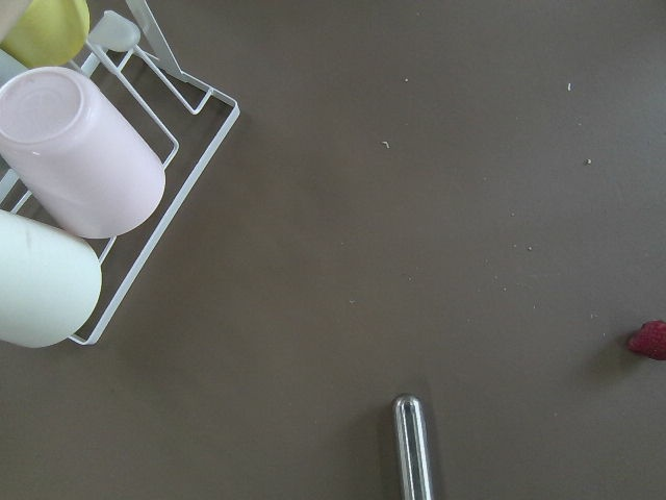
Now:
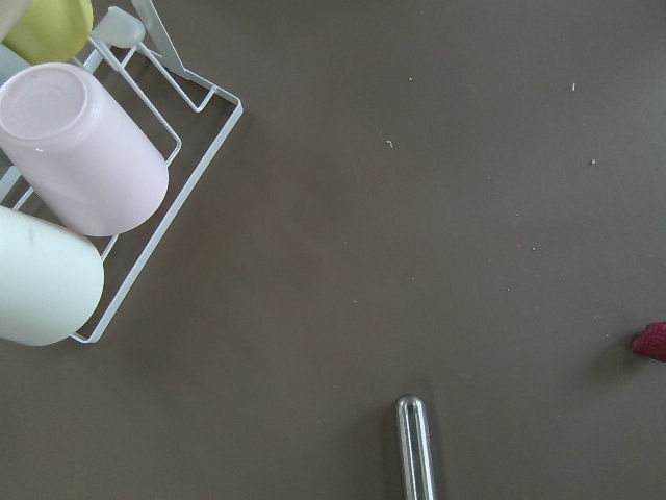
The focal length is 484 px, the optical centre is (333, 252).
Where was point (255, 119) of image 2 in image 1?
[252, 120]
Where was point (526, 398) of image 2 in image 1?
[523, 397]
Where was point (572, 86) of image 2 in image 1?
[568, 87]
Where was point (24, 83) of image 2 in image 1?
[21, 87]
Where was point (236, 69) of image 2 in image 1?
[233, 71]
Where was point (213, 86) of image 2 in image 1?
[210, 89]
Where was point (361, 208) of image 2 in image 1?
[358, 209]
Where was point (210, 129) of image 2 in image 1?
[207, 131]
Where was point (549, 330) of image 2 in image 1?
[546, 329]
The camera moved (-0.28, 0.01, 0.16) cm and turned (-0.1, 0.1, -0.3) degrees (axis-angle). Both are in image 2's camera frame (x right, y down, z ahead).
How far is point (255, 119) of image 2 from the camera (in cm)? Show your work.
Match in image 1: (252, 120)
Lens distortion: small
With the camera's turn undone = (252, 120) rotated by (0.1, -0.1, 0.3) degrees = (252, 119)
Disparity in x = 252 - 255 = -3 px, too small to triangulate
Depth by eye ≈ 41.5 cm
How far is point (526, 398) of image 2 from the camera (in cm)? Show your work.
Match in image 1: (523, 397)
Lens distortion: small
With the camera's turn undone = (523, 397) rotated by (0.1, -0.1, 0.3) degrees = (521, 397)
Disparity in x = 521 - 526 = -5 px, too small to triangulate
Depth by eye ≈ 38.2 cm
